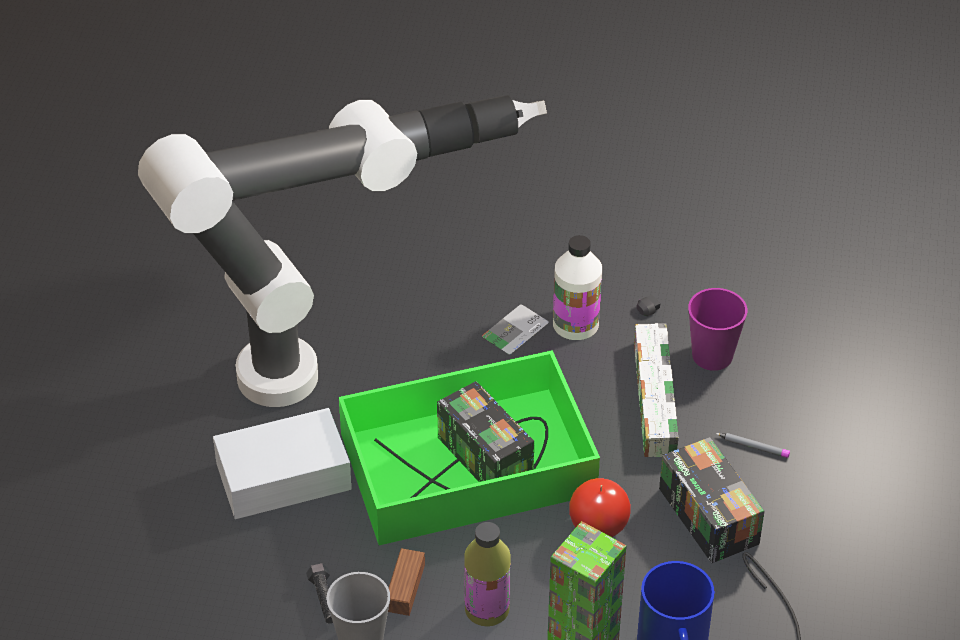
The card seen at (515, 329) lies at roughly 3.09 meters from the camera.
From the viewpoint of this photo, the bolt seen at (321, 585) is 2.75 meters away.
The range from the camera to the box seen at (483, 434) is 2.85 meters.
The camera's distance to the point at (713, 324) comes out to 3.05 meters.
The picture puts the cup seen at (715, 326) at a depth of 3.06 meters.
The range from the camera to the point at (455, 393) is 2.90 meters.
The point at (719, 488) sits 2.80 meters from the camera.
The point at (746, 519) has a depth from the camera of 2.77 meters.
